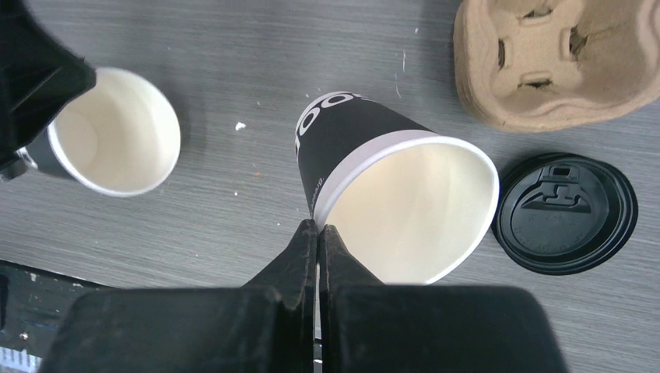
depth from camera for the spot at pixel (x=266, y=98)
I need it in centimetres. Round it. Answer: 30 cm.
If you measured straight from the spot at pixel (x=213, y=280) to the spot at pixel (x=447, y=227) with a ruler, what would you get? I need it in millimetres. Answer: 257 mm.
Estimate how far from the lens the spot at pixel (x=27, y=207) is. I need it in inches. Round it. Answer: 14 in.
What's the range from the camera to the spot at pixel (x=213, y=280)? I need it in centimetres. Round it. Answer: 34 cm.
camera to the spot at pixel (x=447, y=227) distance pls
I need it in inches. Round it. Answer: 6 in.
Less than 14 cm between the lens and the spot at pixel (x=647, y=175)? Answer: No.
